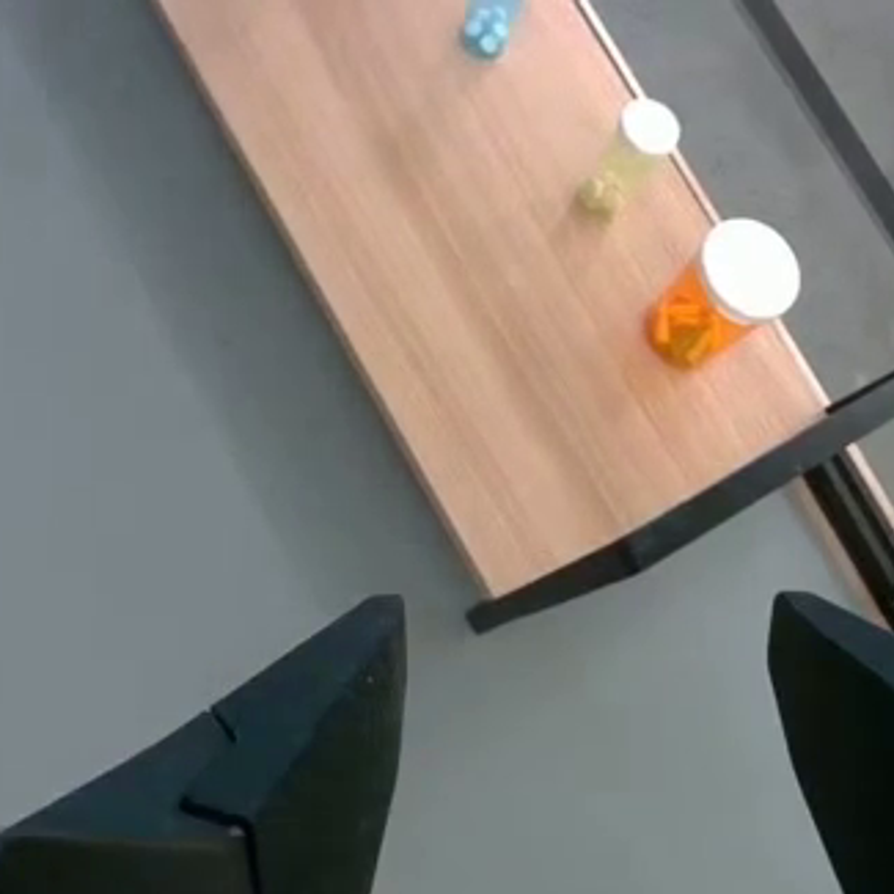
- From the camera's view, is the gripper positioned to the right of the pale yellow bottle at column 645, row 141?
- no
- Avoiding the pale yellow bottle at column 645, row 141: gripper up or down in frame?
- down
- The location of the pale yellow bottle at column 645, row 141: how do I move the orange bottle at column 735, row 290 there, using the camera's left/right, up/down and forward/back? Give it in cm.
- 3.5 centimetres left, 6.5 centimetres up, 1.2 centimetres forward
